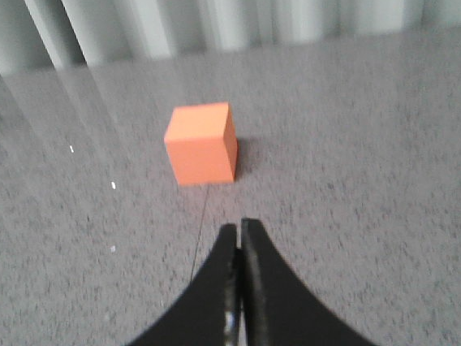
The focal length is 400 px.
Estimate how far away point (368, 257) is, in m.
0.321
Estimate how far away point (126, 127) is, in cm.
54.1
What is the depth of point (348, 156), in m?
0.424
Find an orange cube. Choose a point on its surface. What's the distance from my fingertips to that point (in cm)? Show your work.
Where the fingertips would meet: at (242, 250), depth ≈ 11.7 cm
Orange cube: at (200, 136), depth ≈ 38.6 cm
Ahead = object depth − fingertip depth = 38.6 − 11.7 = 26.9 cm
Right of the fingertips ≈ -4.0 cm
Down from the fingertips ≈ -3.7 cm
Straight-line distance = √(ahead² + right² + down²) = √(26.9² + (-4.0)² + (-3.7)²) = 27.4 cm
